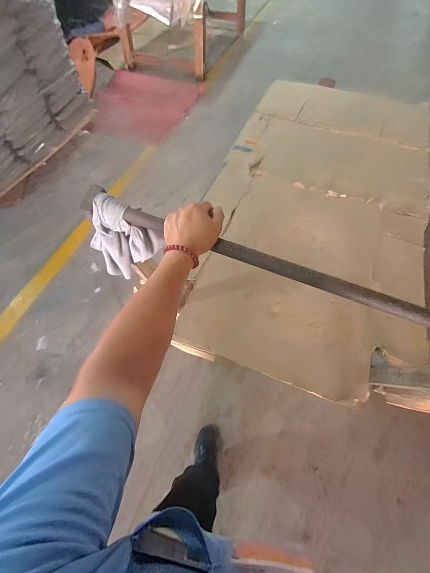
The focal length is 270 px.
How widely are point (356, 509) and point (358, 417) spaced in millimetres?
339

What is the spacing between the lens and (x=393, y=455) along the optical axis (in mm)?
1147

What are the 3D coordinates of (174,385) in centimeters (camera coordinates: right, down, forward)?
(-19.2, 47.2, 126.3)

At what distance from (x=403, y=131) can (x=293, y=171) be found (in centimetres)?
87.2

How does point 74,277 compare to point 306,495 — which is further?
point 74,277

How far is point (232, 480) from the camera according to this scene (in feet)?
3.650

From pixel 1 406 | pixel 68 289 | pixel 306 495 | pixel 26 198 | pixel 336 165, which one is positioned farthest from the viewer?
pixel 26 198

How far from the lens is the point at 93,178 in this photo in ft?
7.371

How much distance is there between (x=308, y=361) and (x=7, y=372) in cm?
144.0

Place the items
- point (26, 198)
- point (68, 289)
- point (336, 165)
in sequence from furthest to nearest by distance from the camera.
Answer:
point (26, 198) → point (336, 165) → point (68, 289)

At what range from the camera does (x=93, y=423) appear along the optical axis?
252 millimetres

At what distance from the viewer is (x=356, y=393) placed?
100.3 centimetres

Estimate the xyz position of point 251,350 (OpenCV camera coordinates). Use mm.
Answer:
(154, 271, 1134)

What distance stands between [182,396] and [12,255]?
4.673 feet

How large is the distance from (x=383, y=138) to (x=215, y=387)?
1.949 metres

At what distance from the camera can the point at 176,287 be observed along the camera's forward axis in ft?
1.321

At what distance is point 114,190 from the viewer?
1938 millimetres

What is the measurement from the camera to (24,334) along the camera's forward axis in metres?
1.430

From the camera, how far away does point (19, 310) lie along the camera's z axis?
59.56 inches

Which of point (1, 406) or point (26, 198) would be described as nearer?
point (1, 406)

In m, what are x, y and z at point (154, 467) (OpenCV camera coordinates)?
(-0.256, 0.769, 1.131)

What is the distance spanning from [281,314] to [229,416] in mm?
541

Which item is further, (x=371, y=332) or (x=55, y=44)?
(x=55, y=44)
